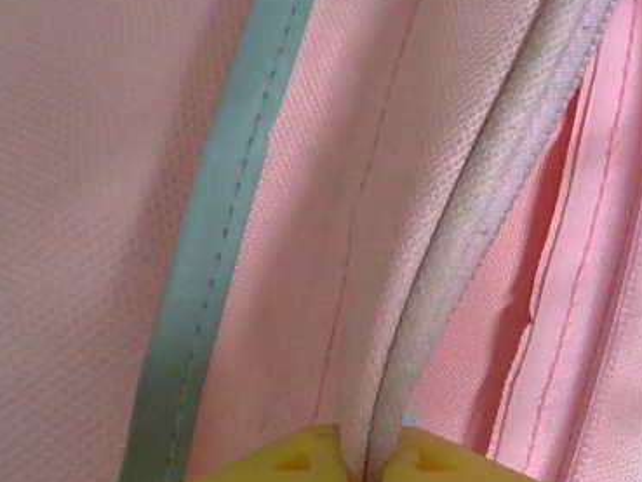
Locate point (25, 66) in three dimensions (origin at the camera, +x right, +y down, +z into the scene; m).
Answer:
(-0.059, -0.035, 0.137)

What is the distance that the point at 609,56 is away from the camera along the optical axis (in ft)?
0.476

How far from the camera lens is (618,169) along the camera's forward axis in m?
0.142

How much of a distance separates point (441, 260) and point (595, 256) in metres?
0.070

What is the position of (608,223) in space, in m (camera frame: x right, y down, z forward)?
(0.059, -0.004, 0.140)

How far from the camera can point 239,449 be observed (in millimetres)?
116

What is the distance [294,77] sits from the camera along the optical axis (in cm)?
13.2

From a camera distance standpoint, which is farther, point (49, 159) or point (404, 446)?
point (49, 159)

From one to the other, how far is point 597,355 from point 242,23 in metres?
0.097

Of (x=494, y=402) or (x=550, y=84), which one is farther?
(x=494, y=402)

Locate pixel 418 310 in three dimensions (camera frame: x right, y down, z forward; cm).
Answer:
(1.2, 0.8, 8.2)

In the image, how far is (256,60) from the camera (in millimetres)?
132

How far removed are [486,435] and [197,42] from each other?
95mm

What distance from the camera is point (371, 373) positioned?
0.274 feet

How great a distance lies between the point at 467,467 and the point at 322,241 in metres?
0.053

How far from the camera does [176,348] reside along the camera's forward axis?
0.120 meters

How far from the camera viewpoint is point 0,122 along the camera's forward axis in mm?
135

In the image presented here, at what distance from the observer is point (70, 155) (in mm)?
131

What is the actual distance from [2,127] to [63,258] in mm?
30

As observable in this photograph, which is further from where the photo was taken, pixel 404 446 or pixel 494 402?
pixel 494 402

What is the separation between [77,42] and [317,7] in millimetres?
49
